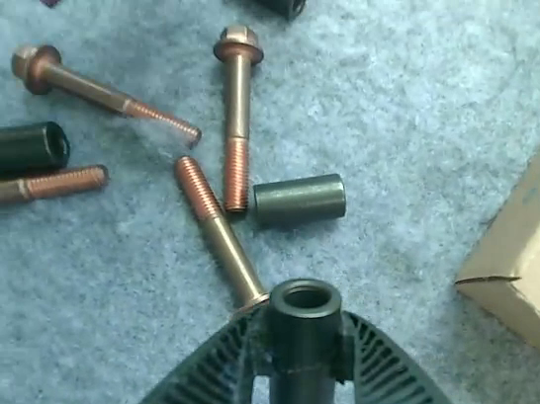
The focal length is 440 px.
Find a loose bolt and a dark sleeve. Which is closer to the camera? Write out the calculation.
Loose bolt: at (213, 227), depth: about 17.3 cm
Dark sleeve: at (302, 350), depth: about 10.7 cm
Compare the depths: 10.7 < 17.3
Closer: dark sleeve
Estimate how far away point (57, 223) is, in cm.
17.7
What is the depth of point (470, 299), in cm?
18.1
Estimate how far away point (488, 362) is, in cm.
17.8
